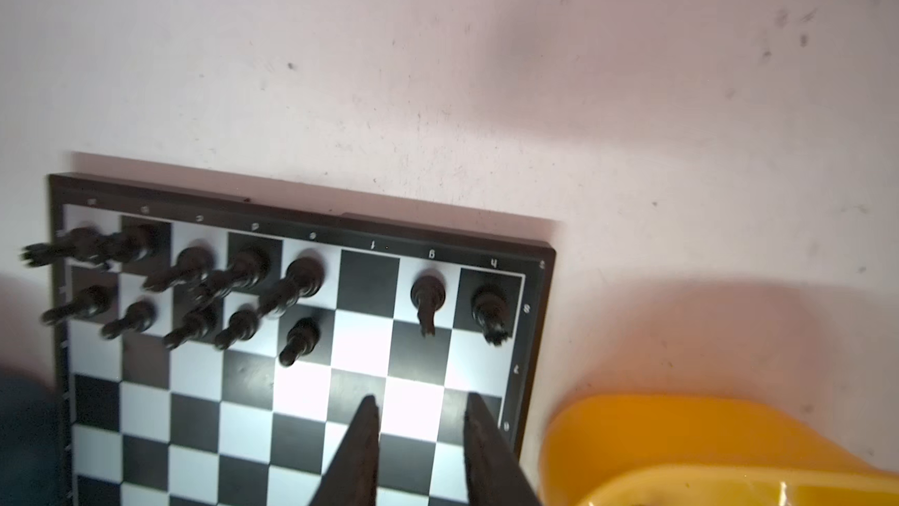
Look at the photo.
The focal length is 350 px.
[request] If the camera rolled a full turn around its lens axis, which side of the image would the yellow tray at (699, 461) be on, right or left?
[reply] right
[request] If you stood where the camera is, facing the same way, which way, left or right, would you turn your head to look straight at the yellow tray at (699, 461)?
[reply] right
